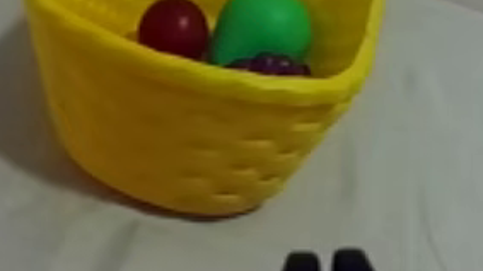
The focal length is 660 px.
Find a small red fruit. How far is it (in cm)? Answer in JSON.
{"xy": [173, 24], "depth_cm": 41.3}
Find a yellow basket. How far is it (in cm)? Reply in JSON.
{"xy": [193, 133], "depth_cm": 29.6}
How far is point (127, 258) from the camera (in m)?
0.32
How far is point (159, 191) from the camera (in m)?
0.33
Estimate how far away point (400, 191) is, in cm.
41.3
